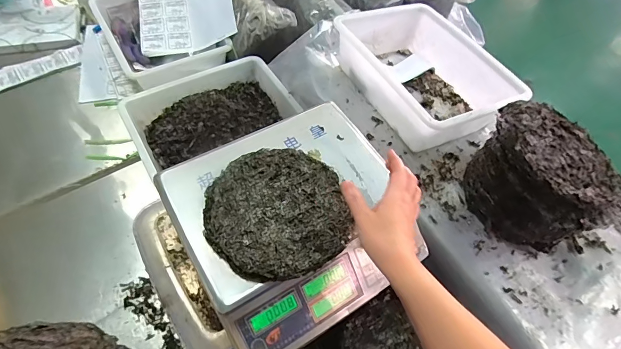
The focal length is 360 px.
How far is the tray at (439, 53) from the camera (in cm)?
79.2
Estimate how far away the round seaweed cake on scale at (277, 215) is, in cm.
49.9
